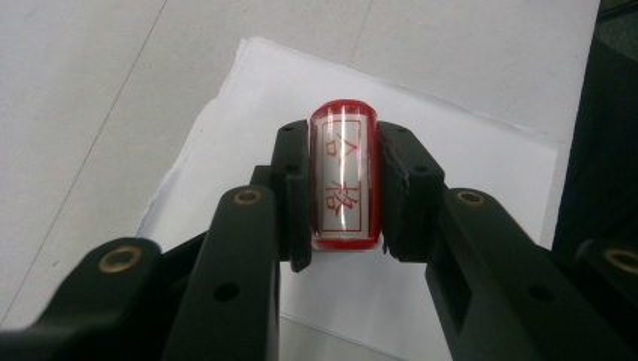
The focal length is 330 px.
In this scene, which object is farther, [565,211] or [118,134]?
[565,211]

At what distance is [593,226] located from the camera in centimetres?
25.9

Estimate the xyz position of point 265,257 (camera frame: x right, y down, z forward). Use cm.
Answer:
(-1.0, 1.5, 6.2)

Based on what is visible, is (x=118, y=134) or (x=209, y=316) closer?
(x=209, y=316)

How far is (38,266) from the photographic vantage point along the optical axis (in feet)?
0.42

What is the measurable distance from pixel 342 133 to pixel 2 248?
0.468 feet

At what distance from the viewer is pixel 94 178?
13.6 centimetres

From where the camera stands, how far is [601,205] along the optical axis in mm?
261

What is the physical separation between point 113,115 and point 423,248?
13.7 centimetres

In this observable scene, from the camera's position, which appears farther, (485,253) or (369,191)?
(369,191)

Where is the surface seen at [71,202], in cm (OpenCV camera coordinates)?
(-10.2, 0.9, 13.4)

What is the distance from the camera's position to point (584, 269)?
0.205ft

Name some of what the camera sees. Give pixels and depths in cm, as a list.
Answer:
- paper sheet (465,151): 14.3 cm

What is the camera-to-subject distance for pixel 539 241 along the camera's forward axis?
0.447 ft

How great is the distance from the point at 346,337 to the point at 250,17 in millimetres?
147

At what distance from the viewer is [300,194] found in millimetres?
86

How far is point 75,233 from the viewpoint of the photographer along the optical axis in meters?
0.13

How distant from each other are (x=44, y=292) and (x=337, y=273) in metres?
0.12
